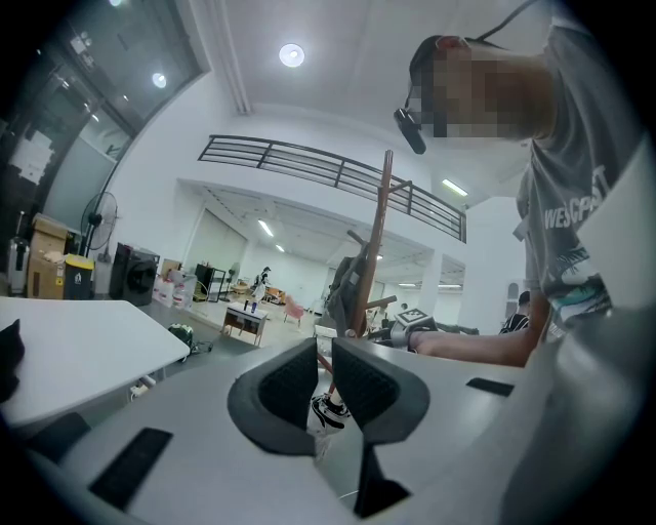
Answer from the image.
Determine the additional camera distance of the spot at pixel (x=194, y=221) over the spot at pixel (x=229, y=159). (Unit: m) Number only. 0.6
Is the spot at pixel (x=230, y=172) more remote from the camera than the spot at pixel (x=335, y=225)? No
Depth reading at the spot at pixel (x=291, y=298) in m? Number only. 5.0
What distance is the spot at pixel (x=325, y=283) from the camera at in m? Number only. 7.2
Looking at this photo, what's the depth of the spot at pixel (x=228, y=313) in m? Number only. 2.1
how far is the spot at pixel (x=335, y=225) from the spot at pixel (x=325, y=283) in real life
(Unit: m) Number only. 4.3
